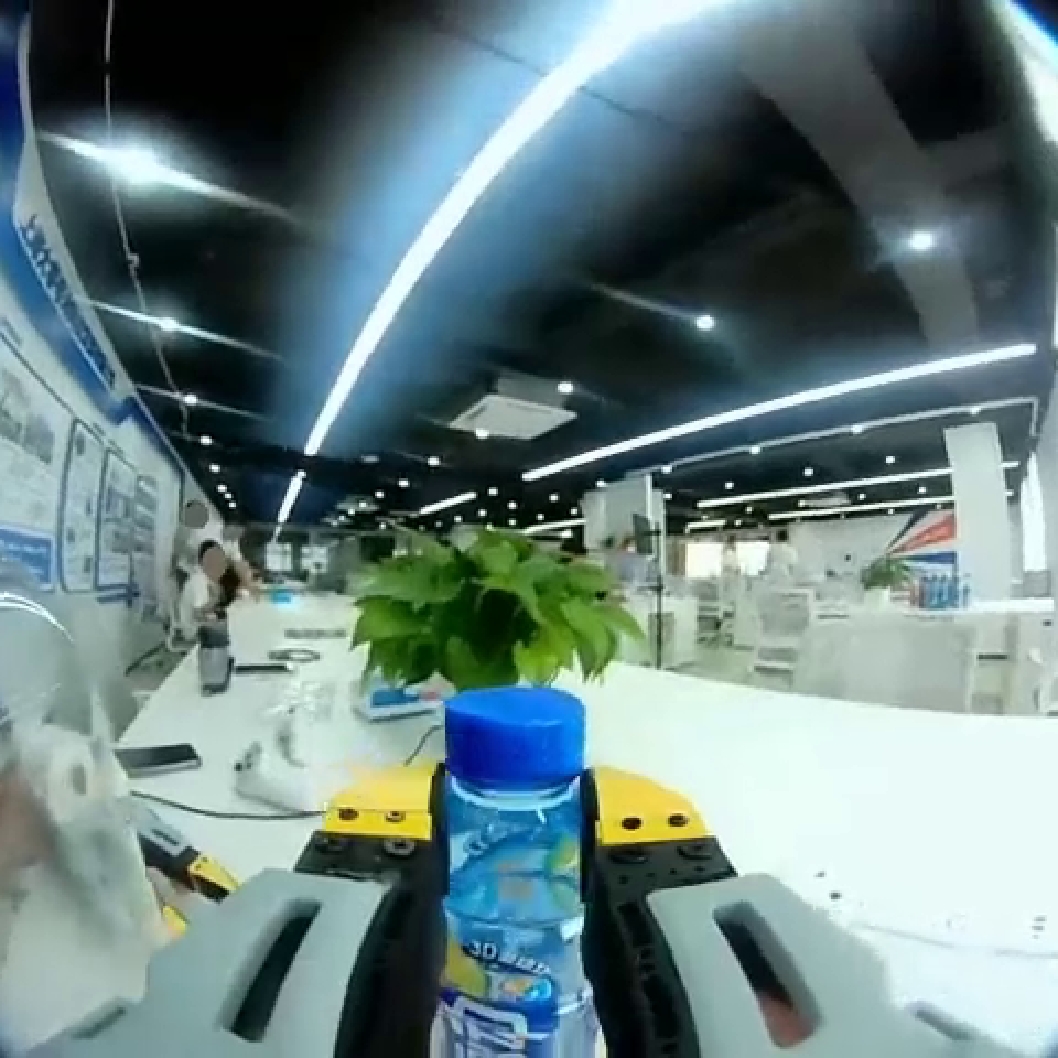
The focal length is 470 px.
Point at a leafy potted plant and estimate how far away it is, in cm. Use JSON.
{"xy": [488, 611], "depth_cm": 52.8}
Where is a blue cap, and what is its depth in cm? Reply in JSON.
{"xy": [512, 735], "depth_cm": 10.4}
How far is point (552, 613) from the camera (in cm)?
52.1
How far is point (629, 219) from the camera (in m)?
2.034
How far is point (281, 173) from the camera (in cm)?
158.0
